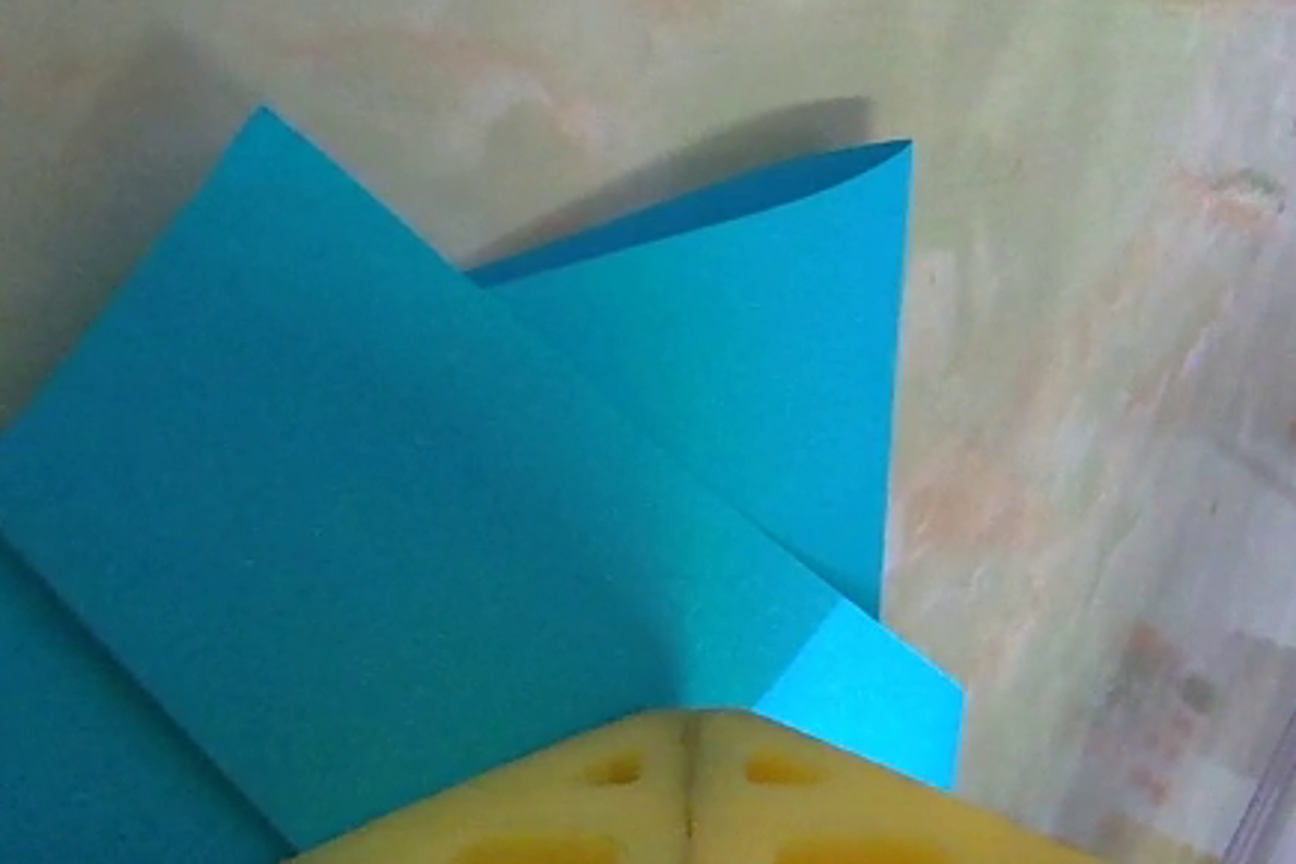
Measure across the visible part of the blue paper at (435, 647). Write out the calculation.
Real span ≈ 3.1 cm
Endpoints: (280, 831), (626, 421)
Span in the image = √((626 - 280)² + (831 - 421)²) = 536 px
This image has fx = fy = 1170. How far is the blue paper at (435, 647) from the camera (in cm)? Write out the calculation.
Distance = focal length × real span / span in the image = 1170 × 3.1 / 536 = 6.8 cm
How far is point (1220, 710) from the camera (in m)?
0.362
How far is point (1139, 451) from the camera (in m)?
0.210
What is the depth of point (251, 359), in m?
0.057
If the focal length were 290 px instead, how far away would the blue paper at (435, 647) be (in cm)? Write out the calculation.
Distance = focal length × real span / span in the image = 290 × 3.1 / 536 = 1.7 cm
